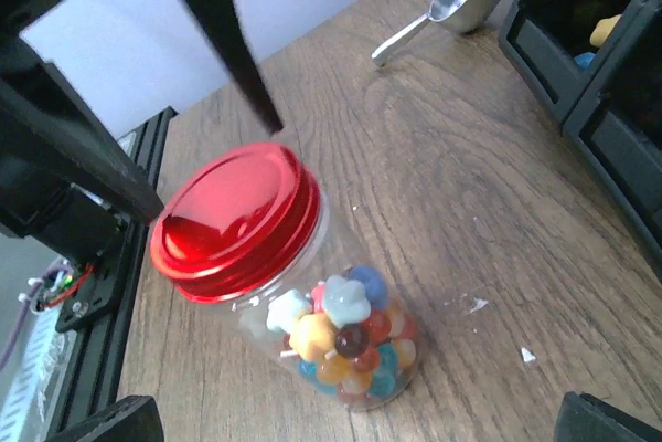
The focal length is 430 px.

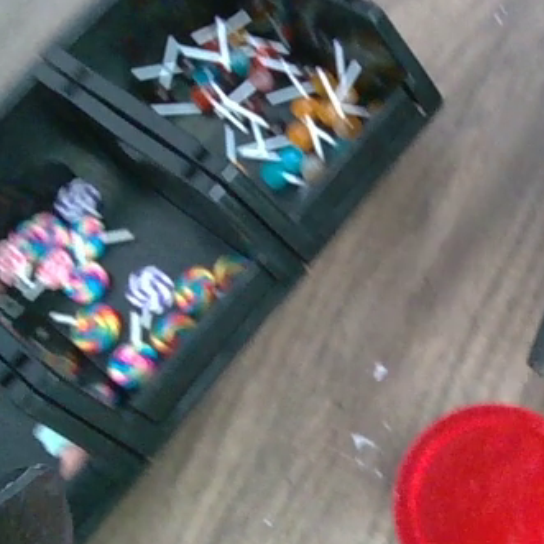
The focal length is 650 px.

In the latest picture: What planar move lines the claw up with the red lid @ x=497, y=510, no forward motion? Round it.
Right by 0.04 m, down by 0.08 m.

